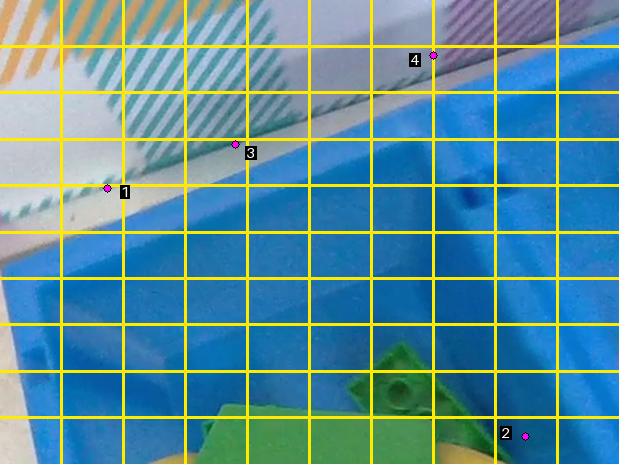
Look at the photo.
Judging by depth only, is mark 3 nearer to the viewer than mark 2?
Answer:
No.
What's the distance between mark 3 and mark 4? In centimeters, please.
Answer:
12.1 centimetres.
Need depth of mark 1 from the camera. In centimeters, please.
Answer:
35.8 centimetres.
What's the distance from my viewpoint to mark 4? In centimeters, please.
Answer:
34.6 centimetres.
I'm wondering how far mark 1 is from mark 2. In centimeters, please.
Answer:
25.8 centimetres.
